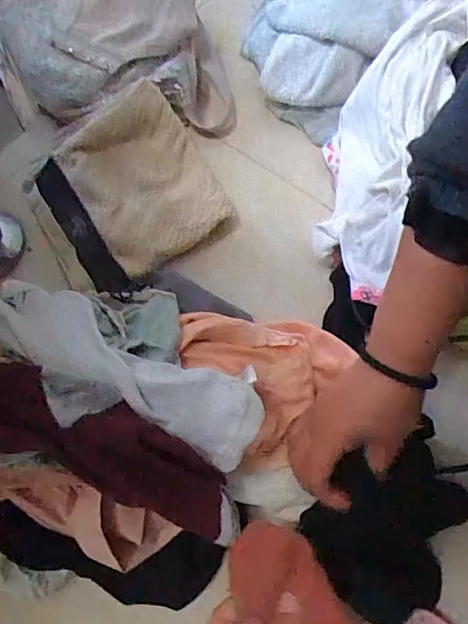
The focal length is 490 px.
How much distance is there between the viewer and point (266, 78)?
0.500 m

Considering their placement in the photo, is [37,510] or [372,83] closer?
[37,510]

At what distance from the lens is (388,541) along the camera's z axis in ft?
1.191

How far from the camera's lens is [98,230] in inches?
17.51

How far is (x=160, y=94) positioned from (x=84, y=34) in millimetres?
90

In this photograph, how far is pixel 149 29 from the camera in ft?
1.533

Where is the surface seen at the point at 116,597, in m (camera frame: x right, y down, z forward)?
(-0.086, 0.210, 0.359)

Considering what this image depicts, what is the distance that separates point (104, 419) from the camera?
0.286 metres

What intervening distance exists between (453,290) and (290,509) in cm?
20.6

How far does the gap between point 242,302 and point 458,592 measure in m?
0.306

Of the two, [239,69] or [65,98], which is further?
[239,69]

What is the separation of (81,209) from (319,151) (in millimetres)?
240

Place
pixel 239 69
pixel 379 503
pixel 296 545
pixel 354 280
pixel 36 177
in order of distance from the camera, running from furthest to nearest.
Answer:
pixel 239 69
pixel 36 177
pixel 354 280
pixel 379 503
pixel 296 545

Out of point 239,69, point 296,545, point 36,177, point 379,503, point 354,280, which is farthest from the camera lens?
point 239,69

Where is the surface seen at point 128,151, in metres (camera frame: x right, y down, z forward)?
(-0.100, -0.152, 0.463)

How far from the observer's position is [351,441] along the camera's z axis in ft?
1.071

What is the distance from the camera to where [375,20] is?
1.577 feet

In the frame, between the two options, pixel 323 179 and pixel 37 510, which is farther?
pixel 323 179

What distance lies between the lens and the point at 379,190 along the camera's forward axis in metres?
0.402

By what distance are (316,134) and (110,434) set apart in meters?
0.376

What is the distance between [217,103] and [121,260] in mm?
201

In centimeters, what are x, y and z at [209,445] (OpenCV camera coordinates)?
(-1.6, 8.9, 32.5)

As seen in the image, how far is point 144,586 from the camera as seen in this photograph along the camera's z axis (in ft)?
1.186
